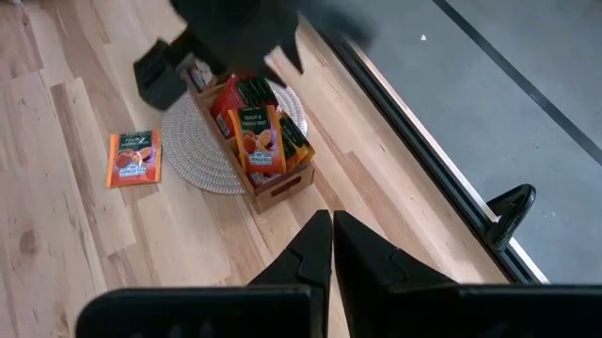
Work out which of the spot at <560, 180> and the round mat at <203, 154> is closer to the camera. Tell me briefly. The round mat at <203, 154>, I think.
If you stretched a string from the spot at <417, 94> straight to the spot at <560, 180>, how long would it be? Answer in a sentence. The distance is about 74.2 cm.
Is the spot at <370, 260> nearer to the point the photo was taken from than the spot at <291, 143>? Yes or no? yes
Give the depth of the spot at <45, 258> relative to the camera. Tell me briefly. Around 34.4 cm.
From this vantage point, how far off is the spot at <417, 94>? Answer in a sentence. I'd estimate 151.7 cm.
